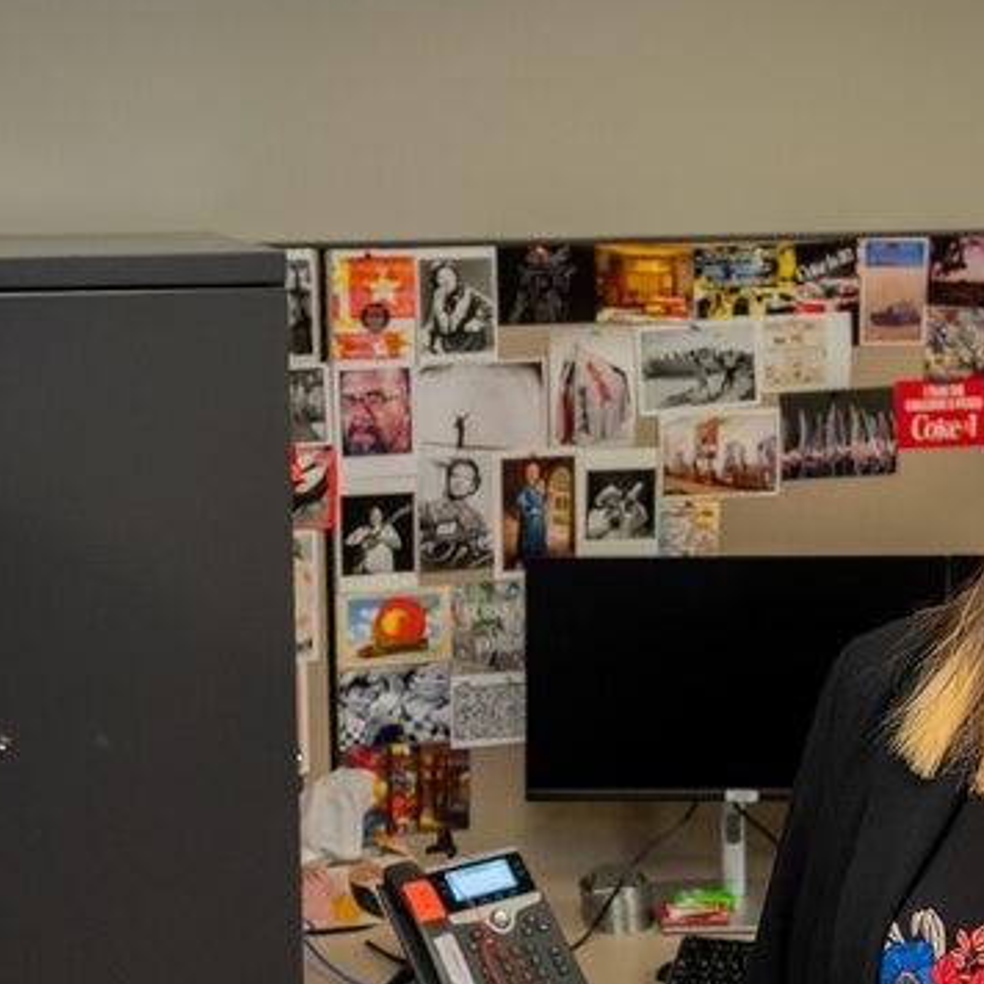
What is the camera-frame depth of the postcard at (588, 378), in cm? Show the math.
Opposite edges: (592, 325), (592, 446)
Real size across the line of sight ≈ 15.5 cm
Size in pixels = 446 − 325 = 121 px
Focal length ≈ 2480 px
Depth = focal length × real size / size in pixels = 2480 × 15.5 / 121 = 317.7 cm
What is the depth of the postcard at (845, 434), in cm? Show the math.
Opposite edges: (780, 434), (897, 434)
Real size across the line of sight ≈ 15.4 cm
Size in pixels = 897 − 780 = 117 px
Depth = focal length × real size / size in pixels = 2480 × 15.4 / 117 = 326.4 cm
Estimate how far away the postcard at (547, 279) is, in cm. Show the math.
Opposite edges: (497, 283), (597, 283)
Real size across the line of sight ≈ 12.6 cm
Size in pixels = 597 − 497 = 100 px
Depth = focal length × real size / size in pixels = 2480 × 12.6 / 100 = 312.5 cm
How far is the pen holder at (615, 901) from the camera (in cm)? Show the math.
Opposite edges: (579, 904), (650, 904)
Real size across the line of sight ≈ 9.1 cm
Size in pixels = 650 − 579 = 71 px
Depth = focal length × real size / size in pixels = 2480 × 9.1 / 71 = 317.9 cm
